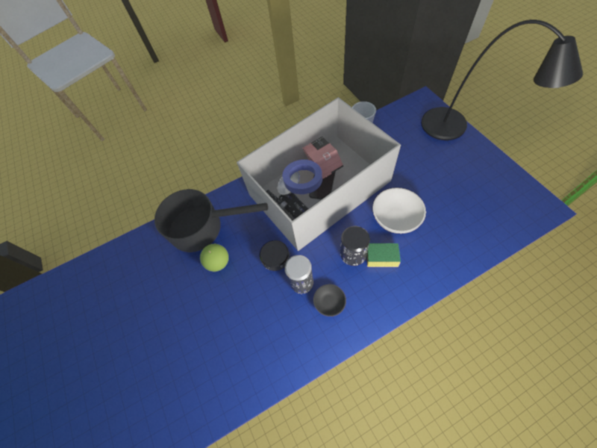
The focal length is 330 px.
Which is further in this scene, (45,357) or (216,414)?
(45,357)

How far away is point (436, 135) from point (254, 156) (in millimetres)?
623

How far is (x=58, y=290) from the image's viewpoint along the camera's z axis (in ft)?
3.186

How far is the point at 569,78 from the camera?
2.549ft

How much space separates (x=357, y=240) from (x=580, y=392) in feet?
4.501

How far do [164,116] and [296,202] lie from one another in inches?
75.61

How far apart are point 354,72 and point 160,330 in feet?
6.617

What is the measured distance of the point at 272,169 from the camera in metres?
1.052

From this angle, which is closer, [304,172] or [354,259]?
[354,259]

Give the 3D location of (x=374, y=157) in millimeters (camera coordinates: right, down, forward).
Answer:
(243, -212, 1038)

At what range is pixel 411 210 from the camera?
3.239 ft

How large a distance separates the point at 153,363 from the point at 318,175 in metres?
0.665

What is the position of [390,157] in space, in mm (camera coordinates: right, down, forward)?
(261, -187, 924)

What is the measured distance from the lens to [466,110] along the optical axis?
221.5 cm

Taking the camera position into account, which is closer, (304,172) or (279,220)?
(279,220)

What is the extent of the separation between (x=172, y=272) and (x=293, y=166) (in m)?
0.475

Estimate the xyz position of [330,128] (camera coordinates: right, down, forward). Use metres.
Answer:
(0.109, -0.322, 1.097)

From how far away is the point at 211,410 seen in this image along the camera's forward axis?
0.786 metres

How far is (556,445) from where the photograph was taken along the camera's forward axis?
1322mm

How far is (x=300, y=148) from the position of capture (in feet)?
3.506

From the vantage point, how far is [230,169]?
7.040 feet
